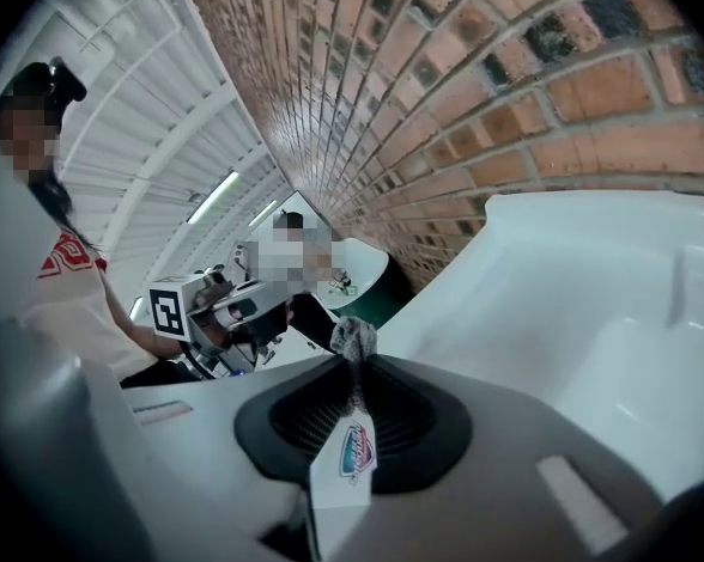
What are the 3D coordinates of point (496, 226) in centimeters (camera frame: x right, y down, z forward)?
(23.5, -8.6, 23.7)

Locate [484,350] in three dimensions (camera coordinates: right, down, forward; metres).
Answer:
(0.146, 0.081, 0.169)

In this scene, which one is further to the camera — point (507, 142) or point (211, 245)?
point (211, 245)

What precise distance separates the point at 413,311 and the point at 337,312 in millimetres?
943

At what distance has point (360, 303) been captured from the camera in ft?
3.598

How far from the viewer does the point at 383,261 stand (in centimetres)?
118.0

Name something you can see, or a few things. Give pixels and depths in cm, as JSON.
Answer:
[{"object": "grey tuft", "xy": [353, 335], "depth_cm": 10.7}]

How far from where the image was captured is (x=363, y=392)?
0.104 m

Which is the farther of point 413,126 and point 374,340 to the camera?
point 413,126

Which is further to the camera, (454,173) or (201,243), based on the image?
(201,243)

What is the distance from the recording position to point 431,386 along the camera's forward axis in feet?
0.228

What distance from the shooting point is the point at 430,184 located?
1.212ft

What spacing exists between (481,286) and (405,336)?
0.423 feet

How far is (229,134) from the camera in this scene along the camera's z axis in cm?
194.9

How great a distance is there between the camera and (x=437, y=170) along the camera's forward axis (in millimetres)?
314

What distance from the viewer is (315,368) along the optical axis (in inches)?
3.42

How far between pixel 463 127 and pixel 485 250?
0.642 ft

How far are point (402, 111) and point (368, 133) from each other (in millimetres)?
163
